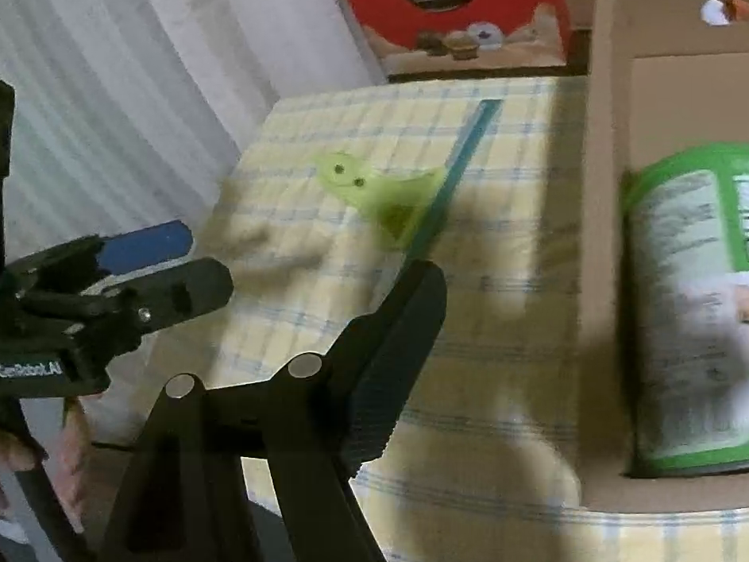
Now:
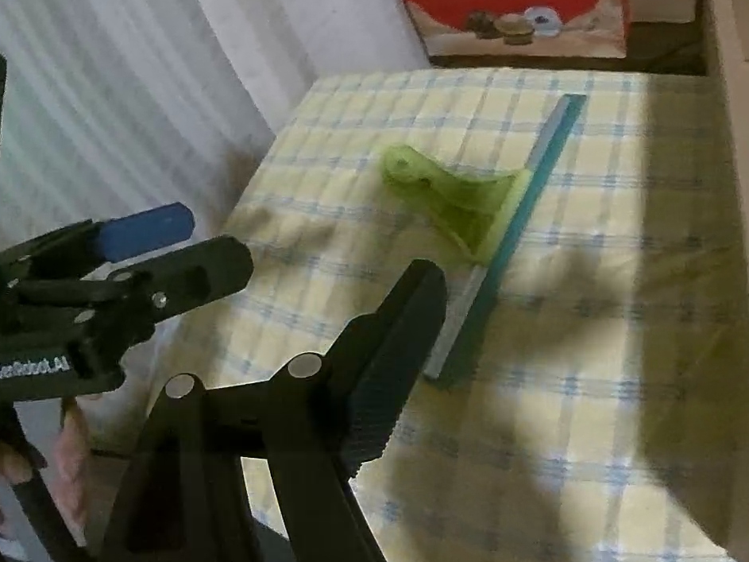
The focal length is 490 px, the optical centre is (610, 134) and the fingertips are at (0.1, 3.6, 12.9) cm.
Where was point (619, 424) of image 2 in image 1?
[511, 384]
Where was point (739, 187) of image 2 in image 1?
[585, 165]
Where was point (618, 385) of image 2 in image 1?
[511, 350]
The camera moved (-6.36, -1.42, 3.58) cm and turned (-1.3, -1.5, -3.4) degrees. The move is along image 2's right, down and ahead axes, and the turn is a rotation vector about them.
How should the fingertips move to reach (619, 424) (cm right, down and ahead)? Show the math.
In image 1: (511, 384)
Lens distortion: too large to triangulate
Estimated depth ~ 22.2 cm
Right of the camera ~ 0.5 cm
Down from the camera ~ 15.0 cm
Offset = (right, down, depth) - fingertips = (0.5, 15.0, 22.2) - (0.1, 3.6, 12.9) = (0.4, 11.4, 9.3) cm
Is that point where the fingertips would close? no
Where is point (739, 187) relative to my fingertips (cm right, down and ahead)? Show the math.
In image 1: (585, 165)
Lens distortion: small
Without the rotation = (585, 165) rotated by (1.3, 1.5, 3.4) degrees = (596, 153)
Shift in x = 596 - 739 = -143 px
Pixels from centre = 596 - 610 = -14 px
Depth = (focal length * move right - pixels from centre * move ahead) / shift = (490 * (-6.36) - (-14) * 3.58) / (-143) = (-3116.4 - (-50.12)) / (-143) = -3066.28 / (-143) = 21.4 cm
Right of the camera ~ 5.8 cm
Down from the camera ~ 2.4 cm
Offset = (right, down, depth) - fingertips = (5.8, 2.4, 21.4) - (0.1, 3.6, 12.9) = (5.7, -1.2, 8.5) cm
Is that point where the fingertips would close? no
